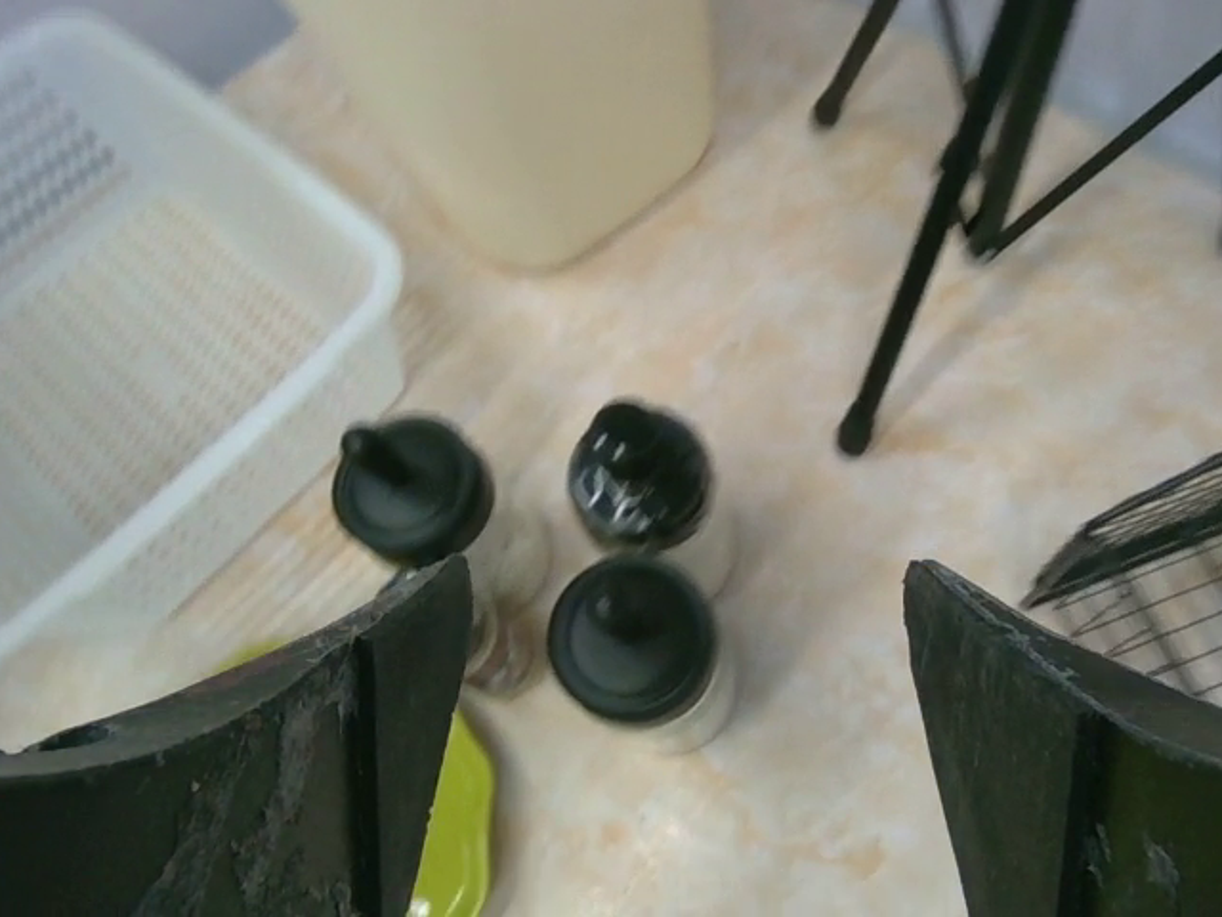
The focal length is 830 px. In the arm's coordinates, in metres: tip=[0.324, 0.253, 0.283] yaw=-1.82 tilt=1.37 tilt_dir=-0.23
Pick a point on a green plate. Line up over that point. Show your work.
Green plate: at (453, 874)
Going straight down, the gripper lands at: (747, 781)
Error right in the image ≈ -0.131 m
Error up in the image ≈ -0.038 m
Image right, in the arm's axes = (cos(yaw), sin(yaw)) = (cos(-1.82), sin(-1.82)) = (-0.247, -0.969)
Image up, in the arm's axes = (-sin(yaw), cos(yaw)) = (0.969, -0.247)
Move = error right × image right + error up × image up = -0.131 × (-0.247, -0.969) + (-0.038) × (0.969, -0.247) = (-0.004, 0.136) m
New position = tip + move = (0.324, 0.253) + (-0.004, 0.136) = (0.320, 0.389) m
Distance to move = √((-0.004)² + 0.136²) = 0.136 m
Lined up already (within 0.02 m)? 0.136 ≥ 0.02, so no
